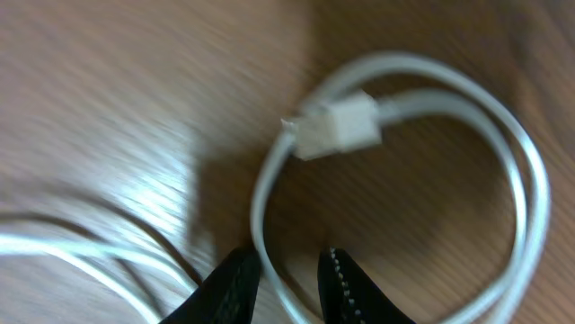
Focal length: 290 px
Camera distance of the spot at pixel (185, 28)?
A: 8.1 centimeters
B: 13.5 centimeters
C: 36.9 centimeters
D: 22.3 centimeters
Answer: A
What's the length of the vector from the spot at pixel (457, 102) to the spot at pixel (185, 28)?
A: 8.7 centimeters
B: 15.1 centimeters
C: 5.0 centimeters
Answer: A
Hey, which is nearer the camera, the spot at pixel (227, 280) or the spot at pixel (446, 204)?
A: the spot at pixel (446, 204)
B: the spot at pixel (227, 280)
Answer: B
